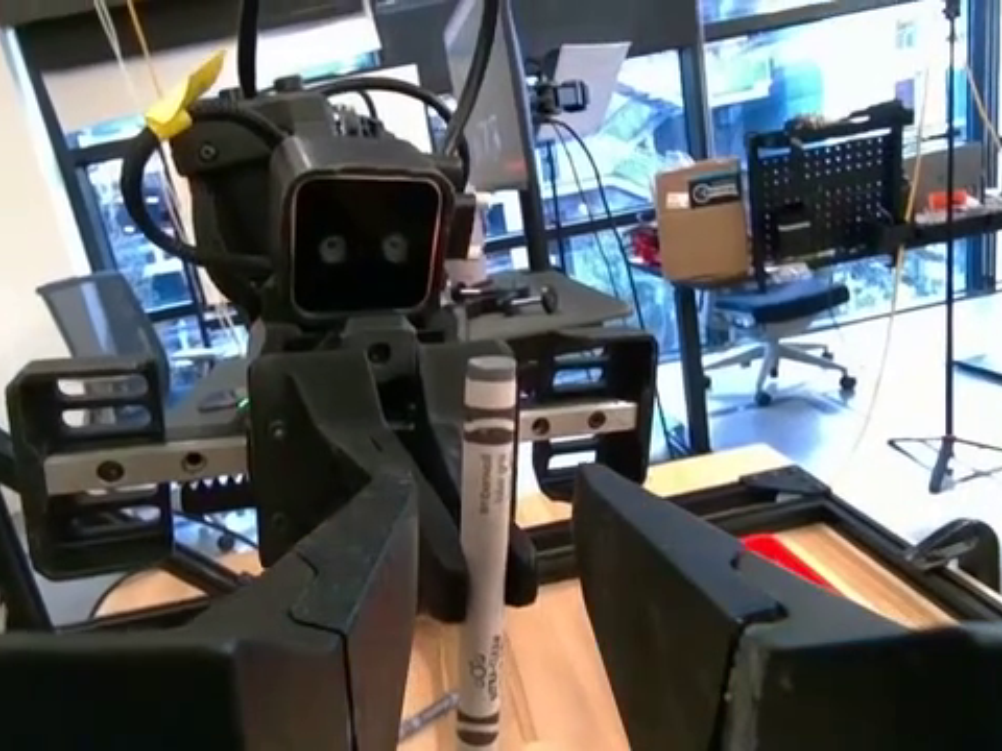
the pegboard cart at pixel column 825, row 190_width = 0.473m
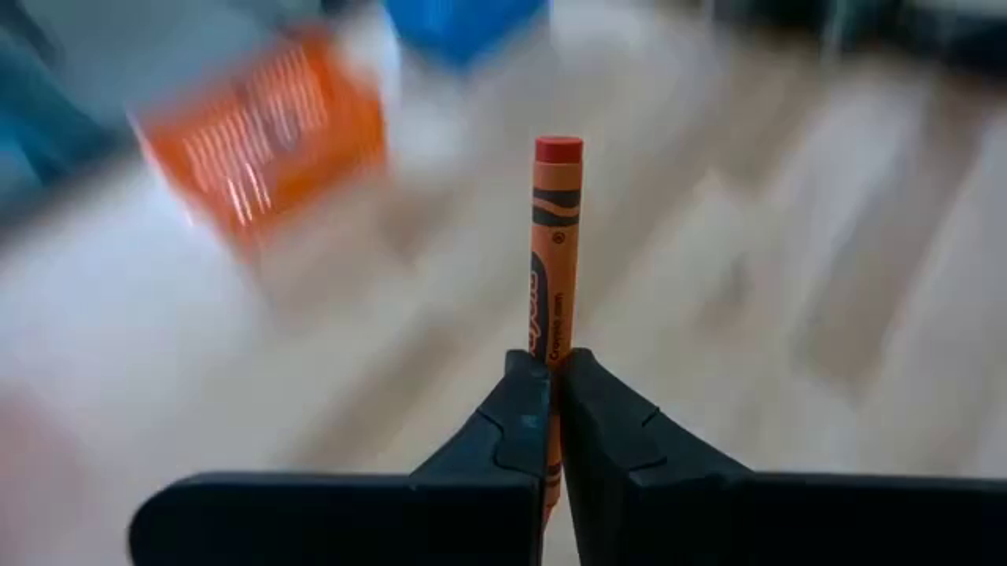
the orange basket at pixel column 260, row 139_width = 0.152m
